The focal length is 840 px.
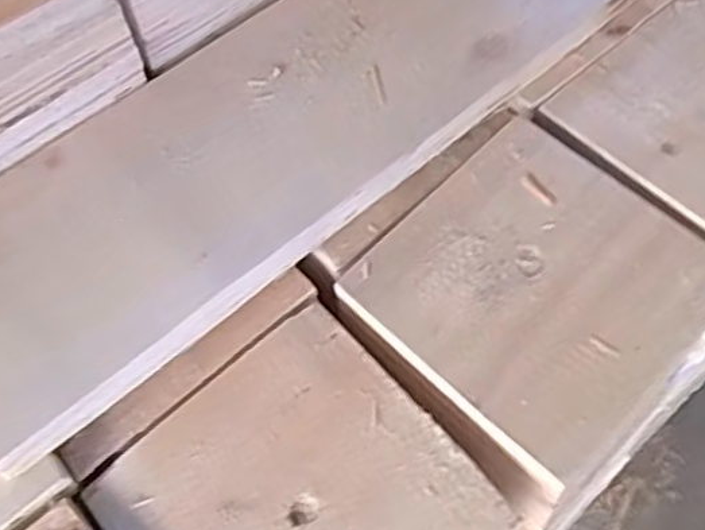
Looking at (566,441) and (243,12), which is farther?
(243,12)

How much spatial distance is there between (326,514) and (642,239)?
0.129 meters

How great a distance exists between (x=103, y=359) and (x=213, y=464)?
0.145 feet

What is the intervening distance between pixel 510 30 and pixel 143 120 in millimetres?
134

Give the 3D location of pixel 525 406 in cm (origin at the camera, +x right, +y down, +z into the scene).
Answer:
(5.0, 4.0, 24.5)

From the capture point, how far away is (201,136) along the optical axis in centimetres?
28.0

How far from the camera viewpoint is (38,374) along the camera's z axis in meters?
0.242

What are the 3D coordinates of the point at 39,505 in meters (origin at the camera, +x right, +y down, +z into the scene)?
(-0.088, 0.068, 0.241)

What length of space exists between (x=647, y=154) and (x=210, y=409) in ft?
0.550

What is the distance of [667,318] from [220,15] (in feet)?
0.605

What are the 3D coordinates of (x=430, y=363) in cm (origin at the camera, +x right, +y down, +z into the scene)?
(2.3, 2.9, 25.3)

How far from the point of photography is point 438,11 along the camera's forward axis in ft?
1.001

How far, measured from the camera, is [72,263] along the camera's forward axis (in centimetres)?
26.0

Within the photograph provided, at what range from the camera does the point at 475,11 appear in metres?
0.302

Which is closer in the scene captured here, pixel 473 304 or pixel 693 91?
pixel 473 304

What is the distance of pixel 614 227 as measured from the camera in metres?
0.269

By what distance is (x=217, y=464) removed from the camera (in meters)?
0.248

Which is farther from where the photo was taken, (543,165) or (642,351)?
(543,165)

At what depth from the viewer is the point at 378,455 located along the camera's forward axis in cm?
24.7

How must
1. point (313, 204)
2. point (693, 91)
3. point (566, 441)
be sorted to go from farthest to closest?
point (693, 91)
point (313, 204)
point (566, 441)

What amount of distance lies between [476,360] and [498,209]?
54mm

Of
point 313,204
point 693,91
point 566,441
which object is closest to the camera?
point 566,441

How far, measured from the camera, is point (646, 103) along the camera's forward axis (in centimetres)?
29.6
